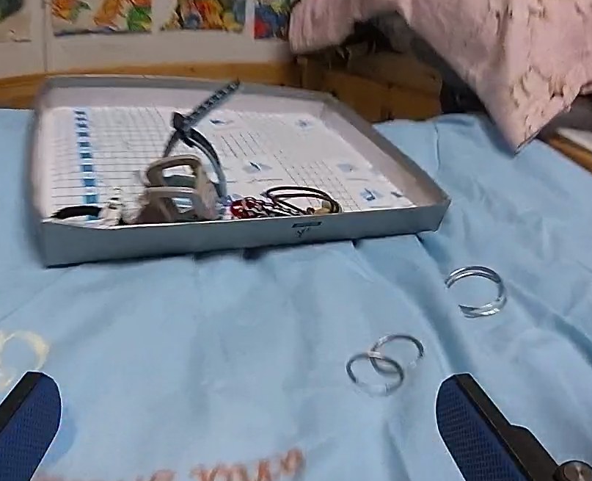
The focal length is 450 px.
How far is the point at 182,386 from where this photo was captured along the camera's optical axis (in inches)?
8.02

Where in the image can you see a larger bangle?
(474, 292)

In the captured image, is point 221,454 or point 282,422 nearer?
point 221,454

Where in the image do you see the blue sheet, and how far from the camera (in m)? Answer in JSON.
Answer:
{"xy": [183, 325], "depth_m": 0.242}

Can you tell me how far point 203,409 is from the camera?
0.193 meters

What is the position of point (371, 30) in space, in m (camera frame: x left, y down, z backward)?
(-0.176, -0.463, -0.917)

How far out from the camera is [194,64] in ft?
3.681

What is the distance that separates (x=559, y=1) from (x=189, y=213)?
0.672m

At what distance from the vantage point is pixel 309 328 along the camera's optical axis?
0.258 meters

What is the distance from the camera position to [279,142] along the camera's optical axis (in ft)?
1.516

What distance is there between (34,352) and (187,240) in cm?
12.3

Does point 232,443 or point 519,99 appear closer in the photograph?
point 232,443

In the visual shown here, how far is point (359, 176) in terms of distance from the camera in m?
0.454

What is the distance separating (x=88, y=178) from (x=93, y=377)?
185 millimetres

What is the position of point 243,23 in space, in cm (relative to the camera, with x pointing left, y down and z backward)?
(13.3, -59.5, -112.9)

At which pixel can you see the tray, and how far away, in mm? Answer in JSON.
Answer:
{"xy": [241, 241], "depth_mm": 307}

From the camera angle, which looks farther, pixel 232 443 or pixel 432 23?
pixel 432 23

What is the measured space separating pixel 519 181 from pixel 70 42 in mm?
1060

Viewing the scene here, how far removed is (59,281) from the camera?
0.244 m

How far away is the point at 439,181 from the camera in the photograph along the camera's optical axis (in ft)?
1.559
